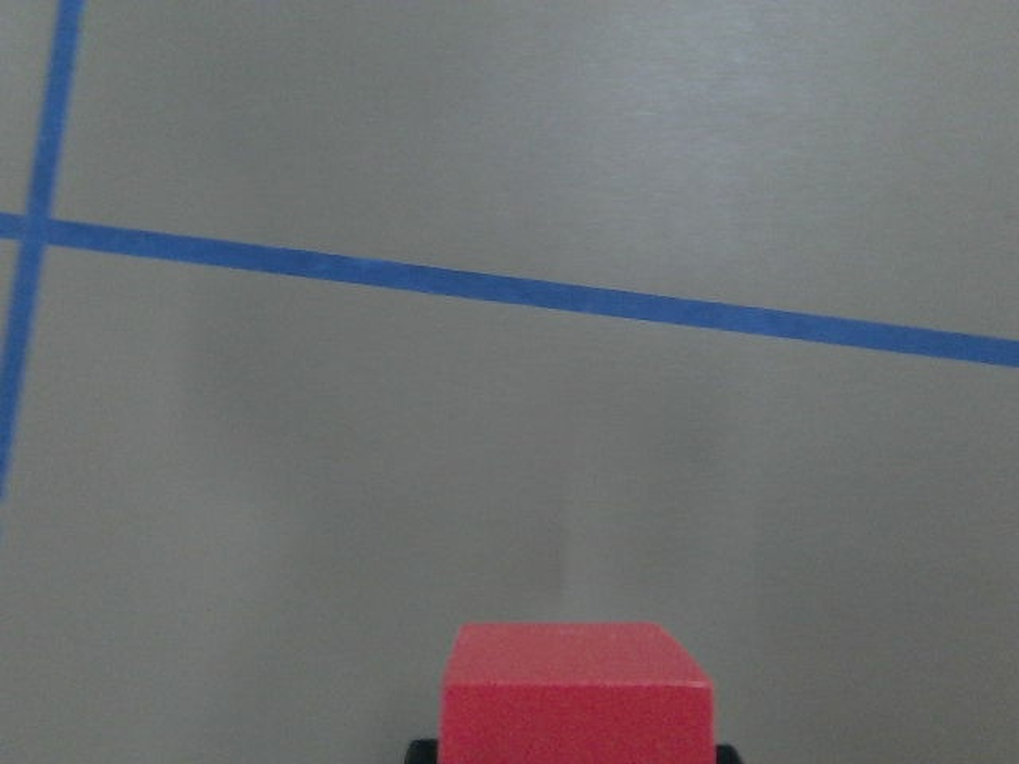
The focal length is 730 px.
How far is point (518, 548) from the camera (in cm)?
26.0
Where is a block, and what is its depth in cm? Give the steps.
Position in the image: (535, 693)
Endpoints: (443, 693), (712, 693)
Size in the image = 712 - 443 = 269 px
Real size ≈ 5.1 cm
Distance = focal length * real size / size in the image = 730 * 5.1 / 269 = 13.8 cm
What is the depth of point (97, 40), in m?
0.281
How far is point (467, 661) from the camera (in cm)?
14.9
